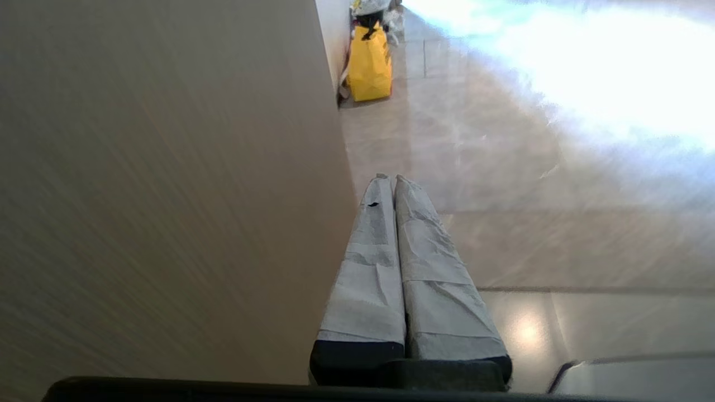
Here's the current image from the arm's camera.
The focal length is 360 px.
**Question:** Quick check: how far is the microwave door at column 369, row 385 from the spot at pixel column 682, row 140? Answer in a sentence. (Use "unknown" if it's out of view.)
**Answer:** unknown

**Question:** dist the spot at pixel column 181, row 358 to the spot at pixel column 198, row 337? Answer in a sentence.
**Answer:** I'd say 0.017 m.

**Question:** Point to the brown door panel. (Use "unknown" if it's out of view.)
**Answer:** column 168, row 196

